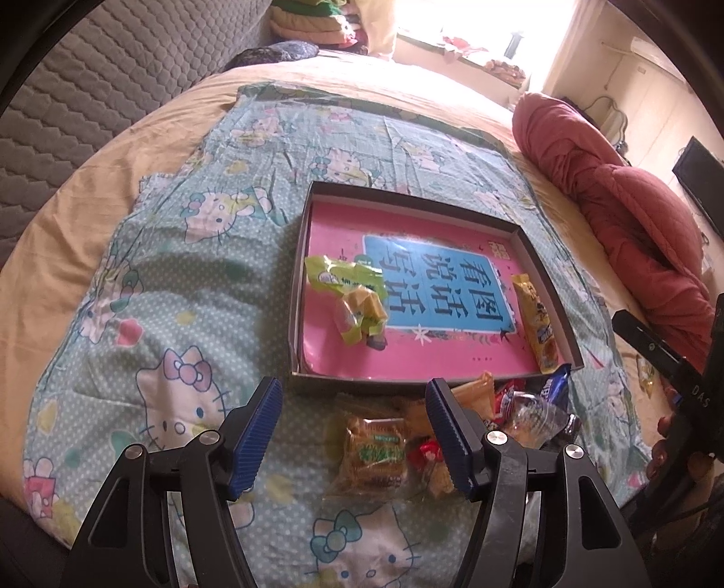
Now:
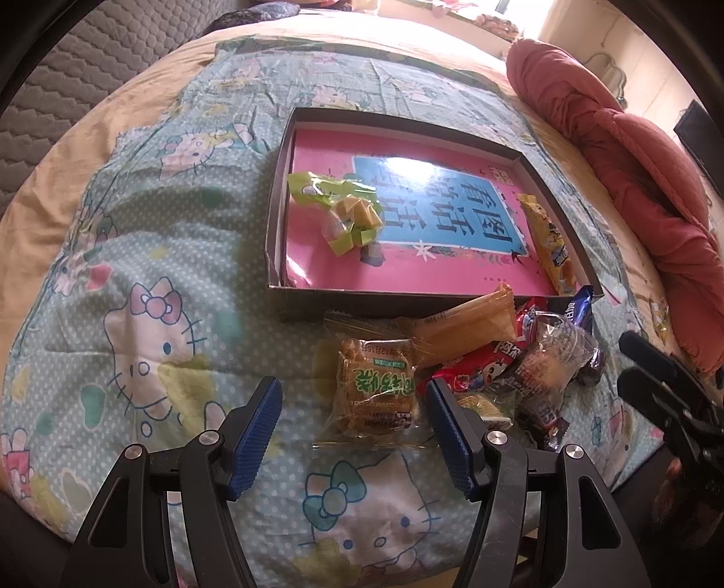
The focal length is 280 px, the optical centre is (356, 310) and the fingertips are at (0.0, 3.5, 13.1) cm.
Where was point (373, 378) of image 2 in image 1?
[373, 450]
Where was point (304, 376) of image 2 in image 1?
[316, 443]
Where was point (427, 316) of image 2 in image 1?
[419, 399]
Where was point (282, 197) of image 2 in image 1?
[300, 280]
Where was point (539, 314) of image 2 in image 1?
[516, 395]
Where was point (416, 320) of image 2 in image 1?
[410, 401]
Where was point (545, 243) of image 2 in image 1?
[532, 322]
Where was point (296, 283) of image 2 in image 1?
[312, 367]
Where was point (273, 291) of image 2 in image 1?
[295, 377]
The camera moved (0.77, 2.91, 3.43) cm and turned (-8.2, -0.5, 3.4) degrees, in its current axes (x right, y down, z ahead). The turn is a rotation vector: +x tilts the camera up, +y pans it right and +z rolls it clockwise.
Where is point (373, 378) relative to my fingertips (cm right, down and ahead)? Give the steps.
Same point in image 1: (373, 450)
Lens distortion: too large to triangulate
Depth by eye ≈ 13.2 cm
Right of the camera = (x - centre x) * depth / focal length = (373 - 356) * 13.2 / 280 = 0.8 cm
Down from the camera = (y - centre y) * depth / focal length = (378 - 310) * 13.2 / 280 = 3.2 cm
Offset = (right, down, depth) - fingertips = (0.8, 3.2, 13.2) - (0.0, 3.5, 13.1) = (0.8, -0.3, 0.1) cm
Between the fingers? yes
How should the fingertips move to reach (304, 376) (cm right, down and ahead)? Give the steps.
Same point in image 1: (316, 443)
Lens distortion: too large to triangulate
Depth by eye ≈ 15.0 cm
Right of the camera ≈ -2.9 cm
Down from the camera ≈ 3.7 cm
Offset = (right, down, depth) - fingertips = (-2.9, 3.7, 15.0) - (0.0, 3.5, 13.1) = (-2.9, 0.2, 1.9) cm
Between the fingers? no
